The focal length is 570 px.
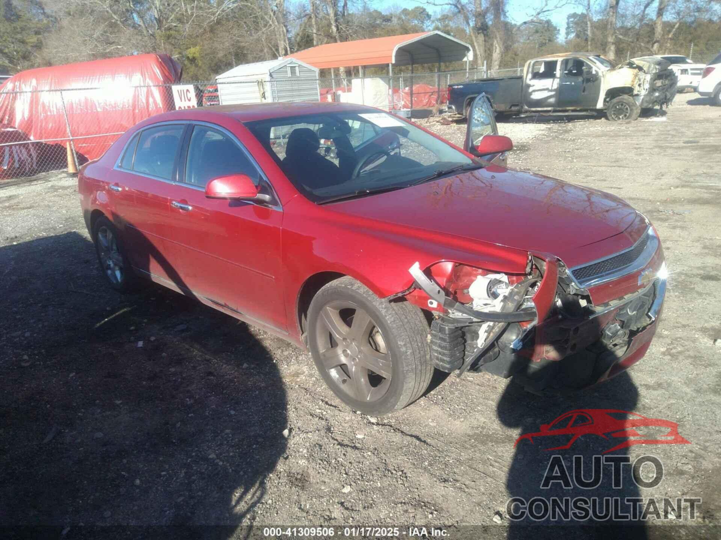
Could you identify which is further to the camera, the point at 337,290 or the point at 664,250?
the point at 664,250

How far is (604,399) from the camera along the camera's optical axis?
133 inches

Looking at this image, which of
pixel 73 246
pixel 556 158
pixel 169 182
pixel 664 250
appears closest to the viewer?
pixel 169 182

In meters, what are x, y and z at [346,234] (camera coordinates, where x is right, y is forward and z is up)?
(-0.08, 3.13, 0.20)

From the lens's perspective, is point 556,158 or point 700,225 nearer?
point 700,225

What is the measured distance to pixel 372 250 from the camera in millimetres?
2982

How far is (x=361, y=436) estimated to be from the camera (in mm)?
3201

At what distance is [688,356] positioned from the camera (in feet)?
12.5

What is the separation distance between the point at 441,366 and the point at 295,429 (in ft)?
3.22

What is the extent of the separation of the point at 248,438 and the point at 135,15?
127 ft

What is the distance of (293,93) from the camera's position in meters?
19.3

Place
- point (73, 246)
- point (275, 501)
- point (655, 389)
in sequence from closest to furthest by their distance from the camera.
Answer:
point (275, 501) < point (655, 389) < point (73, 246)

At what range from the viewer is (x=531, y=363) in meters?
2.77

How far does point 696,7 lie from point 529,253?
1832 inches

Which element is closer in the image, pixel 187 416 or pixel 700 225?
pixel 187 416

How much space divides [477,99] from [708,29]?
43303 mm

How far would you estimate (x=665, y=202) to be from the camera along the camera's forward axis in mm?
7848

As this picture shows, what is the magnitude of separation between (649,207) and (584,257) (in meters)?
5.69

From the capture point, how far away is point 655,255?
10.6 ft

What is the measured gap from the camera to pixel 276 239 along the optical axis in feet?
11.4

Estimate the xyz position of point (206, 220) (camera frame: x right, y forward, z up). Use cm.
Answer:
(-107, 396, 35)

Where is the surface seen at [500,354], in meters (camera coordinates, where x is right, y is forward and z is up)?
(0.70, 2.85, -0.42)

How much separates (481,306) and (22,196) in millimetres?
11557
